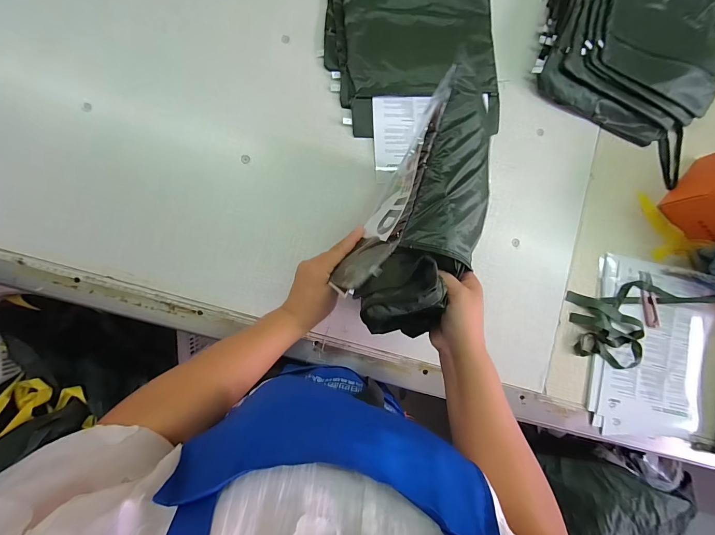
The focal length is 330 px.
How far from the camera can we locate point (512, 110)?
0.604m

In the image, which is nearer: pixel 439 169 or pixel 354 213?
pixel 439 169

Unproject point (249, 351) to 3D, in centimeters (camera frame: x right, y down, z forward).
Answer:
(-12.0, 9.3, 36.1)

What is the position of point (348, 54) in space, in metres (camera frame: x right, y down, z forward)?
(-0.016, -0.360, 0.553)

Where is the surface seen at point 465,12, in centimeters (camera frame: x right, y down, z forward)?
(19.4, -46.2, 59.2)

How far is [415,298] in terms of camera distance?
0.312m

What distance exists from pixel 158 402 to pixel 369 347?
317mm

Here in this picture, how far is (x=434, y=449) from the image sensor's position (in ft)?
0.782

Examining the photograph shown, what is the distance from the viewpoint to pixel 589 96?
604 millimetres

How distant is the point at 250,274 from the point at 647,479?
1.307 m

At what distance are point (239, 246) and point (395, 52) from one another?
16.80 inches

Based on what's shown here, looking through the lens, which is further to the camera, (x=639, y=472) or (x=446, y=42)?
(x=639, y=472)

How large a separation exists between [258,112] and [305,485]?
1.768ft

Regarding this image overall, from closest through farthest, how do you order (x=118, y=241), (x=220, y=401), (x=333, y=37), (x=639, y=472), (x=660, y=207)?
1. (x=220, y=401)
2. (x=118, y=241)
3. (x=333, y=37)
4. (x=660, y=207)
5. (x=639, y=472)

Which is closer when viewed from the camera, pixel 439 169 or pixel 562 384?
pixel 439 169

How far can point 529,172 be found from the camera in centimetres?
60.5

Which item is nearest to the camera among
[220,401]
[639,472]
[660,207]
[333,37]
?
[220,401]

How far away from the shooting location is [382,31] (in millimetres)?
567

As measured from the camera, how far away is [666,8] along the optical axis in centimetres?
64.5

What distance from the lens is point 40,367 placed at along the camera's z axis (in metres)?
0.957

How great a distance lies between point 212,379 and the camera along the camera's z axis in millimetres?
329

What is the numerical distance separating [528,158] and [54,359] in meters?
1.368

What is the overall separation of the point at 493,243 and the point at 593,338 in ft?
0.828
